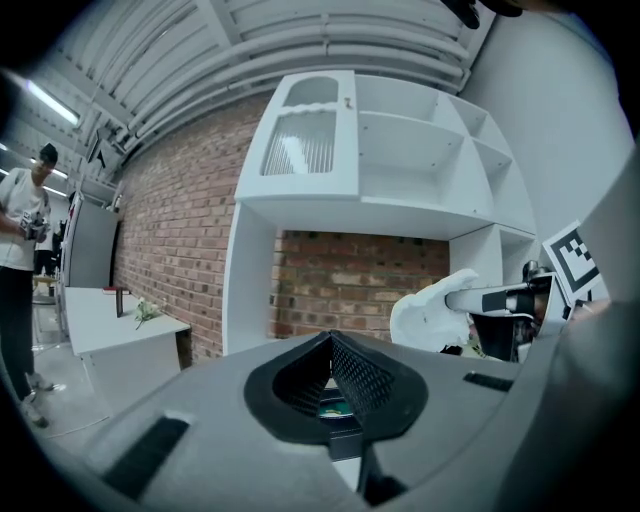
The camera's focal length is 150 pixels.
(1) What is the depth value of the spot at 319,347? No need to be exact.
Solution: 4 inches
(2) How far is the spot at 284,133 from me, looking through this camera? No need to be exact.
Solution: 13 inches
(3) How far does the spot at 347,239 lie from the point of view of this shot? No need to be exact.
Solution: 24 inches
